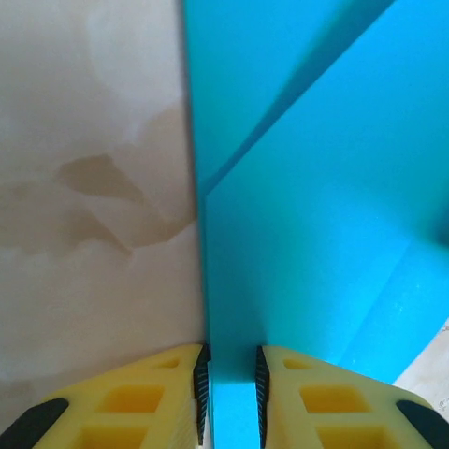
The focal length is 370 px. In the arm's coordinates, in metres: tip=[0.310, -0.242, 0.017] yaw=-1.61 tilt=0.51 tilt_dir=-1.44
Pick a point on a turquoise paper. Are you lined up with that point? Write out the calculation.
Turquoise paper: pixel (344, 214)
Where the gripper would land: (230, 358)
Offset right in the image ~ 0.032 m
Offset up in the image ~ 0.034 m
Image right, in the arm's axes = (cos(yaw), sin(yaw)) = (cos(-1.61), sin(-1.61)) = (-0.039, -0.999)
Image up, in the arm's axes = (-sin(yaw), cos(yaw)) = (0.999, -0.039)
Move = offset right * image right + offset up * image up = 0.032 * (-0.039, -0.999) + 0.034 * (0.999, -0.039) = (0.033, -0.033) m
Target = tip + move = (0.310, -0.242) + (0.033, -0.033) = (0.343, -0.275) m
Distance to move = sqrt(0.033**2 + (-0.033)**2) = 0.047 m
Lined up (within 0.02 m)? 0.047 >= 0.02, so no
